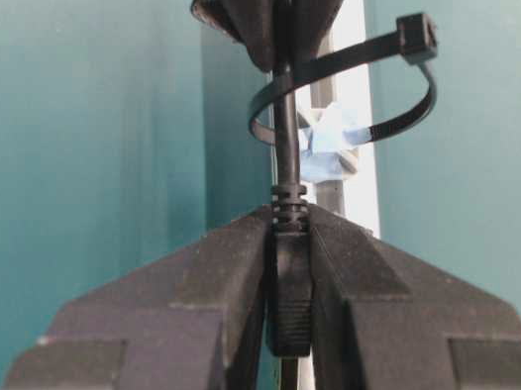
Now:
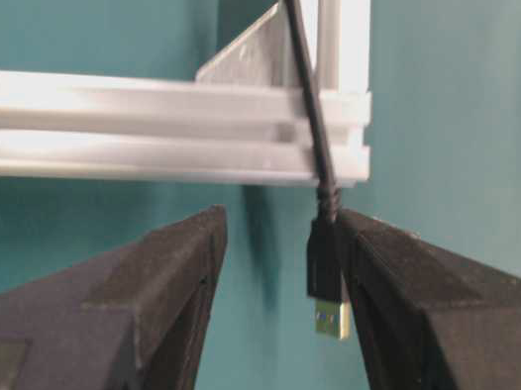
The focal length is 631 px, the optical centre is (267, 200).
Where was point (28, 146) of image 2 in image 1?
out of view
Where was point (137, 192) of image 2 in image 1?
out of view
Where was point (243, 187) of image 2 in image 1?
out of view
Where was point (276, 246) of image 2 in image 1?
out of view
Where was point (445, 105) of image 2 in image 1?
out of view
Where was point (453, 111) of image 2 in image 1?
out of view
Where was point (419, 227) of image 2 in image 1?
out of view
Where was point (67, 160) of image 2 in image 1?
out of view
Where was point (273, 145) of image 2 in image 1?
out of view
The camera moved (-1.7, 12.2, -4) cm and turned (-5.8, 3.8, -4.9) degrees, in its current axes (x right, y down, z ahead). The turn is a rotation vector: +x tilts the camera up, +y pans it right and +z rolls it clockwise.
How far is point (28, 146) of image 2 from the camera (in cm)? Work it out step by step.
Match in image 1: out of view, so can't triangulate
Depth ≈ 20.3 cm
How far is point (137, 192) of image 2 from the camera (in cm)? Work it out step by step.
Match in image 1: out of view, so can't triangulate
Depth ≈ 23.5 cm
